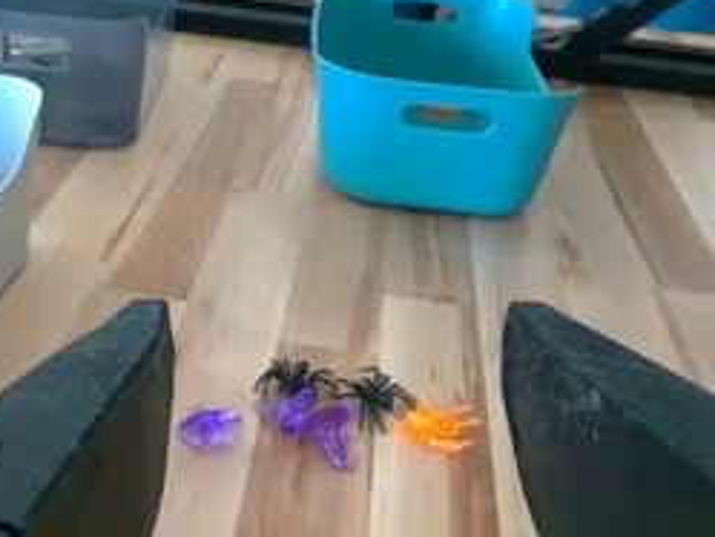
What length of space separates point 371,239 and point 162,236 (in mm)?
109

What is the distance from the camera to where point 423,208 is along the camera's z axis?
0.520 metres

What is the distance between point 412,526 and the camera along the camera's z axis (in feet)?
1.068

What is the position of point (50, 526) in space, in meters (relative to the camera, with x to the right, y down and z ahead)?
(-0.021, 0.017, 0.062)

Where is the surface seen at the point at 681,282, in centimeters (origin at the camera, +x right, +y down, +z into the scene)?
(16.4, 0.6, 49.5)

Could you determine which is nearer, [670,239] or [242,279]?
[242,279]

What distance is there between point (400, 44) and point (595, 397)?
589mm

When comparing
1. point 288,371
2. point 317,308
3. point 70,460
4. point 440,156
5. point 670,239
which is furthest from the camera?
point 670,239

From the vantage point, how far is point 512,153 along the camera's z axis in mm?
492

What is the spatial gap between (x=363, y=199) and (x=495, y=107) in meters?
0.090

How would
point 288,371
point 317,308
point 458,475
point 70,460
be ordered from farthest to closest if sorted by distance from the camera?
point 317,308
point 288,371
point 458,475
point 70,460

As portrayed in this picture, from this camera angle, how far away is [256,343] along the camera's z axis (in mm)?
401

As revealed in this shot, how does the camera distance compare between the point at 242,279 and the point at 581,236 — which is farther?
the point at 581,236

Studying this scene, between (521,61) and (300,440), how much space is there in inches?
14.18

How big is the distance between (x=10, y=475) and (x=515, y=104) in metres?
0.432

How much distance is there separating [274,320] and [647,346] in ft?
0.558

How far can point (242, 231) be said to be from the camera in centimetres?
47.9

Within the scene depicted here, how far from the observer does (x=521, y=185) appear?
0.511 m

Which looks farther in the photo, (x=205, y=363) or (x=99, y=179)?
(x=99, y=179)

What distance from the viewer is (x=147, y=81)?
533 mm

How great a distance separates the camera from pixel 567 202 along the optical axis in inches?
22.00

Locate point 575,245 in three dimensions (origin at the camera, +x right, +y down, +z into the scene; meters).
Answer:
(0.116, -0.013, 0.514)

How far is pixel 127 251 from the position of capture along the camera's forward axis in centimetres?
44.8
